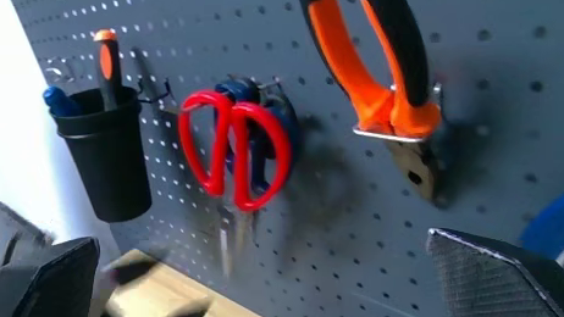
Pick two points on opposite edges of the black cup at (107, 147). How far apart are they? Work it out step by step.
Actual span ≈ 13.2 cm
Opposite edges: (90, 90), (130, 218)
Span in the image = √((130 − 90)² + (218 − 90)²) = 134 px
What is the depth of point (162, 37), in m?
0.43
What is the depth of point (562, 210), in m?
0.21
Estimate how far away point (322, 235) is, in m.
0.41
